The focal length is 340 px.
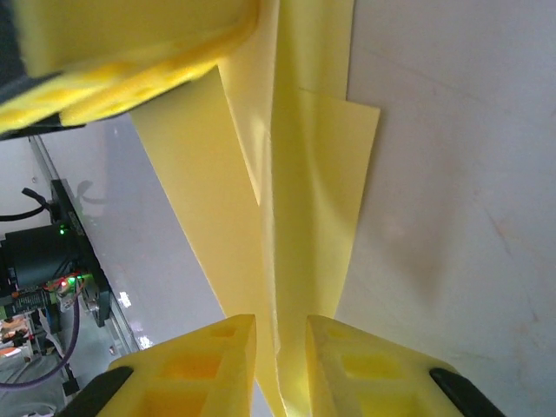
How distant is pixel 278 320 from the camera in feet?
0.364

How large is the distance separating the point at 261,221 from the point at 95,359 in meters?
0.472

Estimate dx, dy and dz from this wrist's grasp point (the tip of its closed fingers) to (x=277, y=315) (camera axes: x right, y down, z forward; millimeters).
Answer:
(-1, 1, 17)

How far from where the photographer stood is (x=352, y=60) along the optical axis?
0.269ft

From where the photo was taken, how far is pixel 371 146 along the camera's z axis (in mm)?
82

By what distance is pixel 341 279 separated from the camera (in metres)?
0.098

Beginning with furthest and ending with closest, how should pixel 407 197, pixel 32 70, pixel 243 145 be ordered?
pixel 243 145, pixel 407 197, pixel 32 70

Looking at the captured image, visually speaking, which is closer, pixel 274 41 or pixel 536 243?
pixel 536 243

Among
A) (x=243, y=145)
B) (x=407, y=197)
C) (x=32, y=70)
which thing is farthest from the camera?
(x=243, y=145)

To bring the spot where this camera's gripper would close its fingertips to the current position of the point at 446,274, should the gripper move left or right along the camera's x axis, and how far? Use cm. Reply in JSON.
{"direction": "right", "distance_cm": 3.6}

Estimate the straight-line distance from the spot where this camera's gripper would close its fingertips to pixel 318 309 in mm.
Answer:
16

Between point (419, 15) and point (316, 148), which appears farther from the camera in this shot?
point (316, 148)

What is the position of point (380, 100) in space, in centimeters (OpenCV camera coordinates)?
(2.4, -2.5, 7.8)

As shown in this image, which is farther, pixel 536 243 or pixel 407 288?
pixel 407 288

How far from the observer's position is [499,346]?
0.226 feet

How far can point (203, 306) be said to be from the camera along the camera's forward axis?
173mm

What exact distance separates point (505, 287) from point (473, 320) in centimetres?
1.0

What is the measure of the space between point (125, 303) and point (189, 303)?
0.141m

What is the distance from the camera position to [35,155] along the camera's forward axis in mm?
540

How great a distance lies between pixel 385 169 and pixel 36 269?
0.395m

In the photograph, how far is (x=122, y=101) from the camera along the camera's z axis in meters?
0.093

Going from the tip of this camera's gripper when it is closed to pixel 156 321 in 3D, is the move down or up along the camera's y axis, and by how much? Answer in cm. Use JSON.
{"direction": "down", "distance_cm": 4.5}

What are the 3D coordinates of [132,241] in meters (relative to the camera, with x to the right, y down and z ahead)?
(-0.104, 0.024, 0.245)

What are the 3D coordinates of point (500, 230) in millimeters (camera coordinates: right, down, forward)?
(43, 4, 65)

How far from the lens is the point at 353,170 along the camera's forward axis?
8.7 cm

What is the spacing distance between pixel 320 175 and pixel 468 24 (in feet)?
0.152
